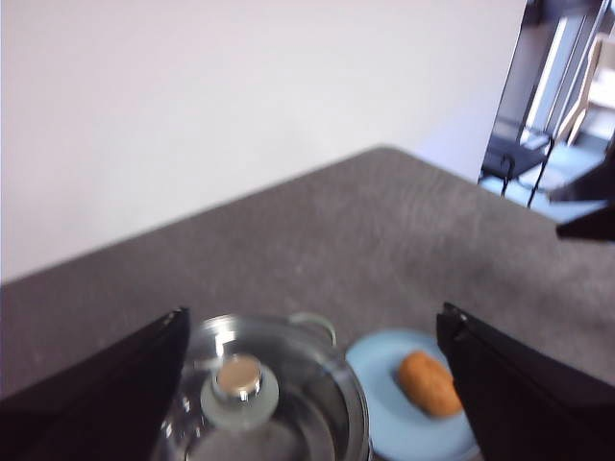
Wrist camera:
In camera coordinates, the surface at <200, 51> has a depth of 779 mm.
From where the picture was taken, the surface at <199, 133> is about 859 mm away.
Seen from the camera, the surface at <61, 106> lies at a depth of 670 mm.
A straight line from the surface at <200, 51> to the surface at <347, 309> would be 521 mm long.
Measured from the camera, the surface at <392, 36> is 1093 mm away.
